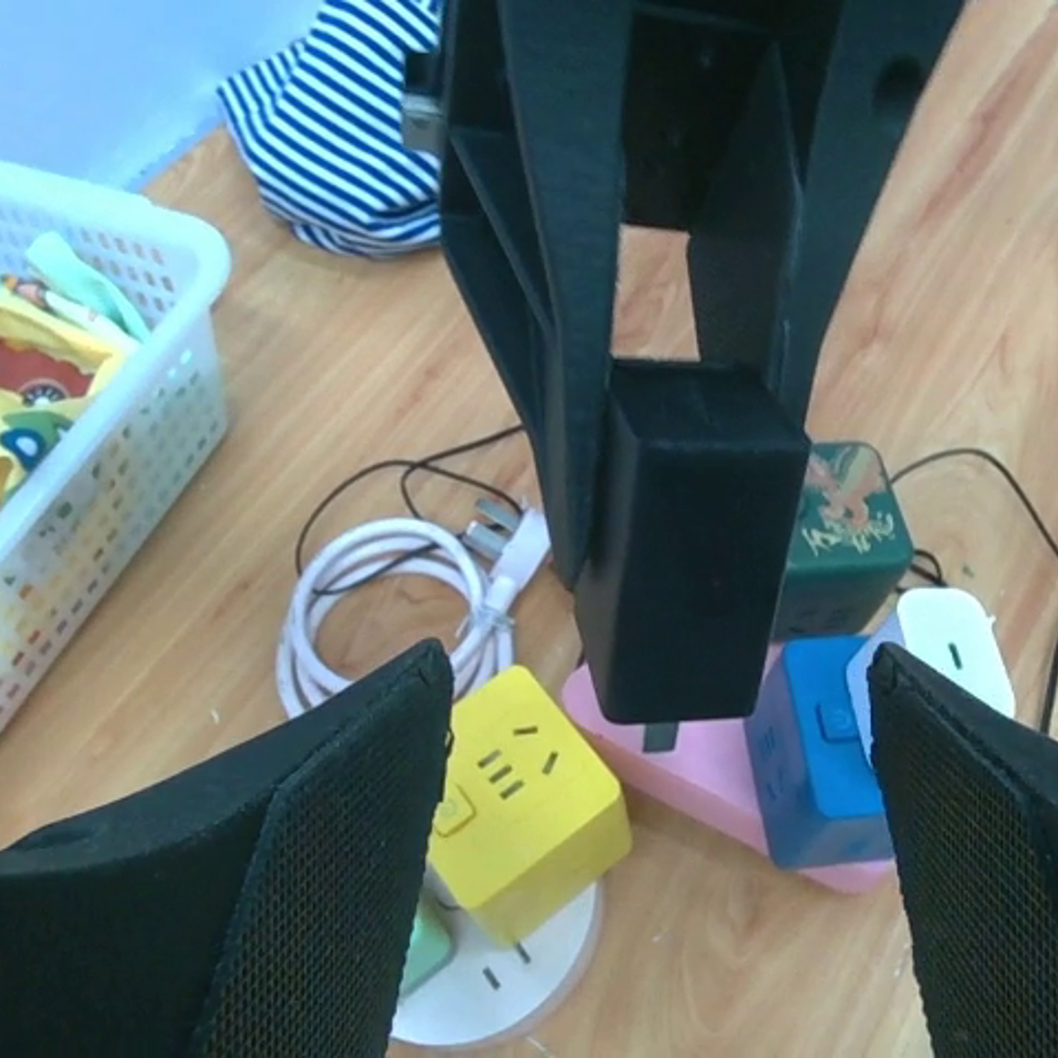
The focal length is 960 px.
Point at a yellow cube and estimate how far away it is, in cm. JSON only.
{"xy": [527, 838], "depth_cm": 28.4}
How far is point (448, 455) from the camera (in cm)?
47.1
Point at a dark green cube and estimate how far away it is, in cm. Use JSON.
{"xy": [851, 545], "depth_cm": 33.1}
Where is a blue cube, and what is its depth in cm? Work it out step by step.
Location: (814, 776)
Opposite edges: (799, 639), (828, 865)
Size in pixels = √((828 − 799)² + (865 − 639)²) = 228 px
Physical size ≈ 7.3 cm
Depth = focal length × physical size ÷ size in pixels = 960 × 7.3 ÷ 228 = 30.7 cm
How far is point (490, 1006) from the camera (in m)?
0.316
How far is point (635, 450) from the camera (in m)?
0.126
